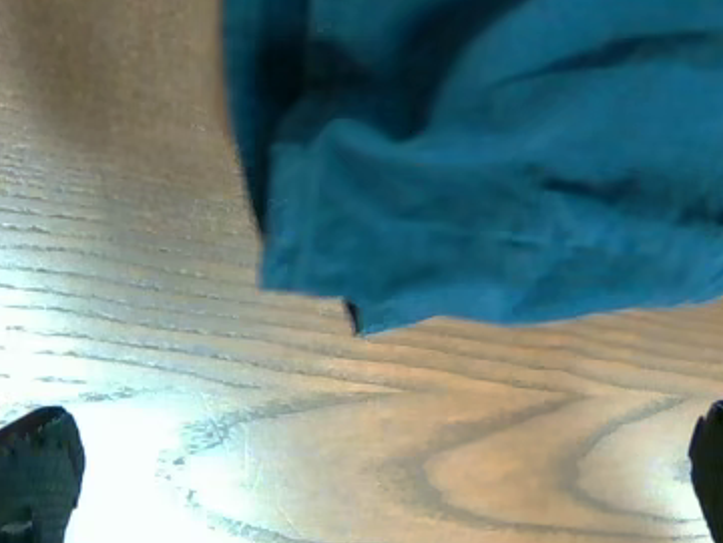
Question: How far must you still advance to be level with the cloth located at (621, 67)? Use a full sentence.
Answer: Moving straight along its axis, the tool tip reaches the level of the cloth after 0.233 metres.

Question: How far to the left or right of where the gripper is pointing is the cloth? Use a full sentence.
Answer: The lateral move that lines the hand up with the cloth is 0.109 metres right.

